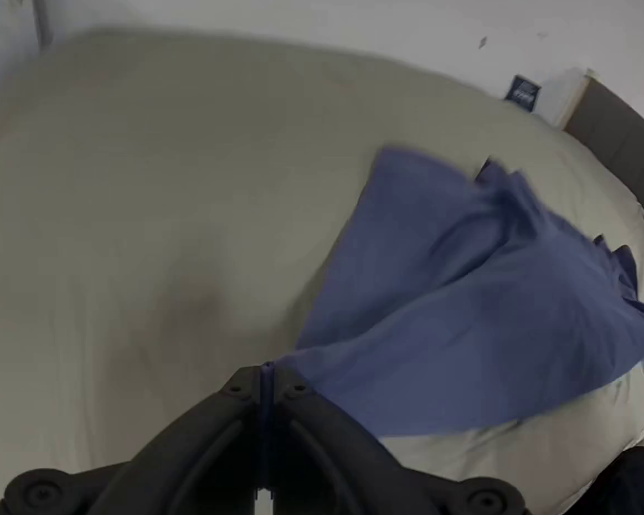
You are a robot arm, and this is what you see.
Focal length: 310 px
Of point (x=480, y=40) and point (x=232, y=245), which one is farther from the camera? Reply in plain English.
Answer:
Between point (x=232, y=245) and point (x=480, y=40), the object deeper in the scene is point (x=480, y=40).
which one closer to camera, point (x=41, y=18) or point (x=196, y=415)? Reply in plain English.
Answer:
Of point (x=41, y=18) and point (x=196, y=415), the lower depth value goes to point (x=196, y=415).
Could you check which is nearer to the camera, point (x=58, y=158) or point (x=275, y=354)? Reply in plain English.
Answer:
Of point (x=58, y=158) and point (x=275, y=354), the camera is closer to point (x=275, y=354).
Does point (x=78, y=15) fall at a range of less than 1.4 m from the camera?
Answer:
Yes
